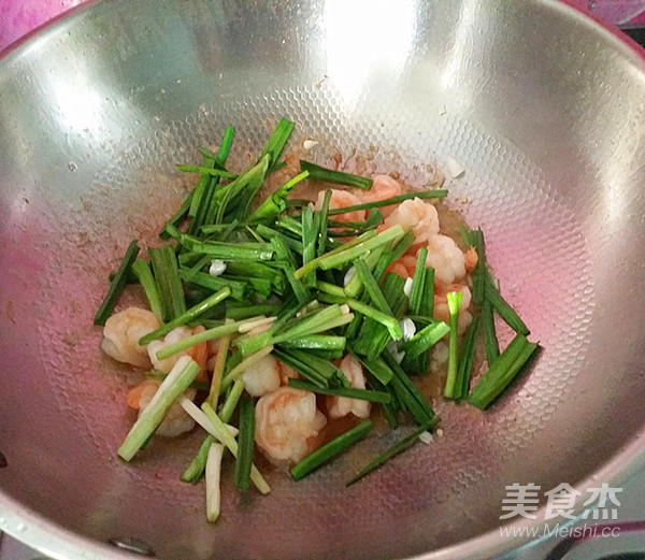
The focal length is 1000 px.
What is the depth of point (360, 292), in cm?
47.5
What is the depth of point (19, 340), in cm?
46.6
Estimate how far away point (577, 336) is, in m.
0.46
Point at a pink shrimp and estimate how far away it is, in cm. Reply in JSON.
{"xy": [287, 425], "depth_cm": 44.0}
